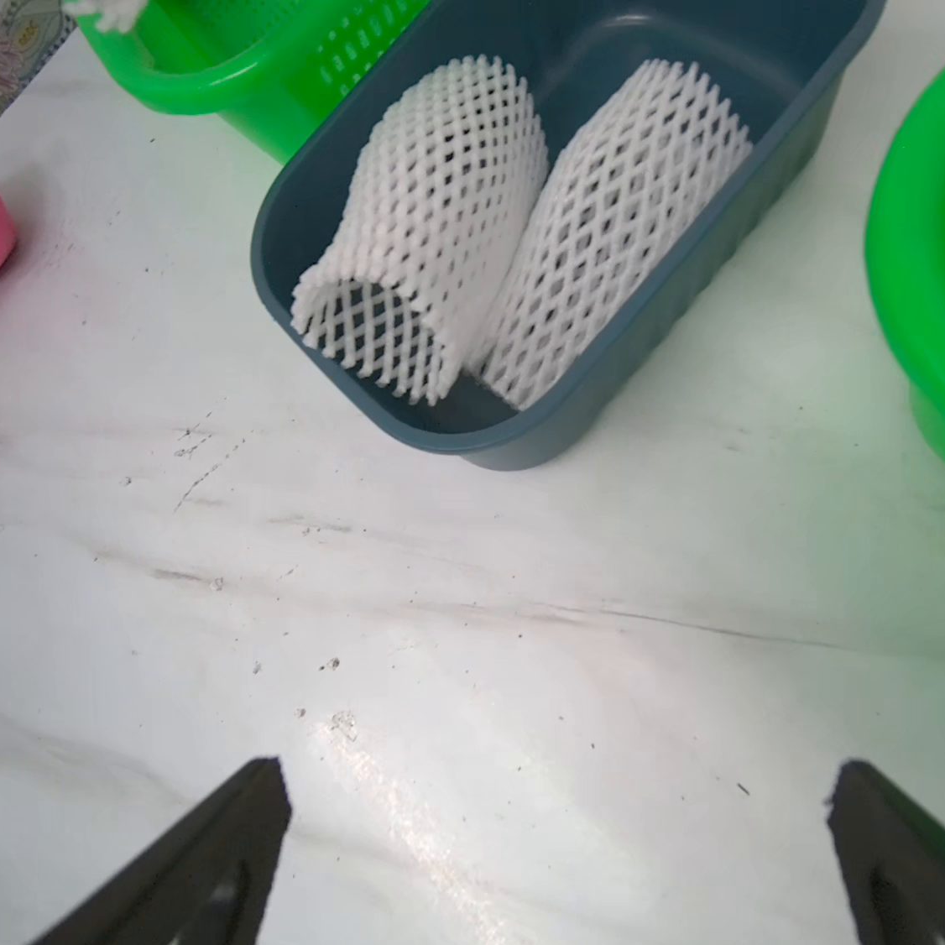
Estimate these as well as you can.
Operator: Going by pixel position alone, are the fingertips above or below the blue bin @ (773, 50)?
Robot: below
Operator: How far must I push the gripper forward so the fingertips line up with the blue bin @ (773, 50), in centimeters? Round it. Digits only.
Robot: 25
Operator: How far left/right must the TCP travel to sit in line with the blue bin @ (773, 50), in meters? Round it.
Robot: 0.10 to the right
